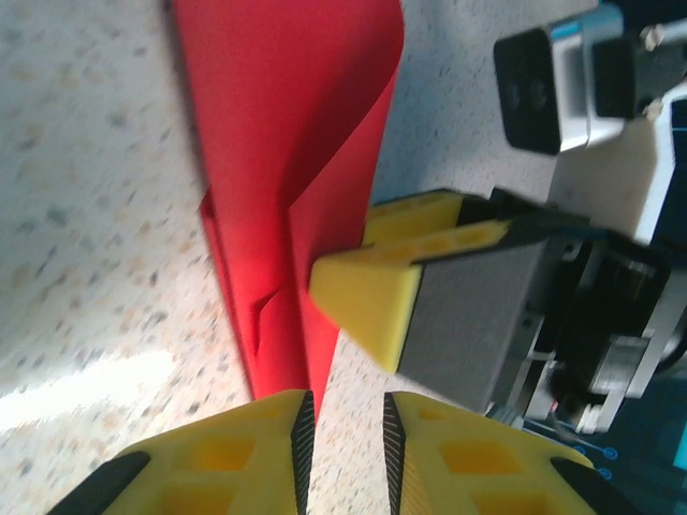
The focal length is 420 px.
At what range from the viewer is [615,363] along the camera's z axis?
0.118 meters

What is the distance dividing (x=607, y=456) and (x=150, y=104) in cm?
75.0

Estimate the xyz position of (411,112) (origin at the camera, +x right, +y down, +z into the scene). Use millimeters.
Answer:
(34, -72, 207)

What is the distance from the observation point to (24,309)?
0.092 m

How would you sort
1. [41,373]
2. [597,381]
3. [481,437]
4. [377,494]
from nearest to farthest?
1. [481,437]
2. [41,373]
3. [597,381]
4. [377,494]

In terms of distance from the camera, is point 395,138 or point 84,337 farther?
point 395,138

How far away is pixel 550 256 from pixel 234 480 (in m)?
0.105

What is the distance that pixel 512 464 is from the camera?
6.3 cm

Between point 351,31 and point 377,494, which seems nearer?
point 351,31

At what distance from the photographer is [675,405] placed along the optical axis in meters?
0.562

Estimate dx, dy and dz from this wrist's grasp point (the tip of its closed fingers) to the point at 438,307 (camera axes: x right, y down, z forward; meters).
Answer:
(0.026, -0.020, 0.026)

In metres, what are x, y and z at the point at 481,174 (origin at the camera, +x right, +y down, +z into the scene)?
(0.100, -0.060, 0.301)

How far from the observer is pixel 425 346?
0.123 metres

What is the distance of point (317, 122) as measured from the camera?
0.471 feet

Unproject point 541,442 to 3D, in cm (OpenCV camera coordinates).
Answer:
(3.2, 3.0, 6.6)

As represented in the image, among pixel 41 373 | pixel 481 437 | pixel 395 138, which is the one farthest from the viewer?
pixel 395 138

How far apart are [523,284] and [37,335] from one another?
4.92 inches

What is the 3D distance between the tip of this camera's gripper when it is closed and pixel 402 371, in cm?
3.6

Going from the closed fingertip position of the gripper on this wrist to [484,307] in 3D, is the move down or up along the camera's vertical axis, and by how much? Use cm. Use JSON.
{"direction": "up", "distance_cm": 2.0}

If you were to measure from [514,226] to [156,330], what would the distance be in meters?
0.112

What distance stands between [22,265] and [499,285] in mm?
118

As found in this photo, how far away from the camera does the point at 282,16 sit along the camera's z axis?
0.409ft

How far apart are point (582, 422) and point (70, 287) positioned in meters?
0.150

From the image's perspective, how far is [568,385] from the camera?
0.136 metres

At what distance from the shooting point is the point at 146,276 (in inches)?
4.49

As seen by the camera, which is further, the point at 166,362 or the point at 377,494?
the point at 377,494

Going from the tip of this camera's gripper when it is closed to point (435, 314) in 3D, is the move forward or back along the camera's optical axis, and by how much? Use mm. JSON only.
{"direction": "forward", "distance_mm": 27}
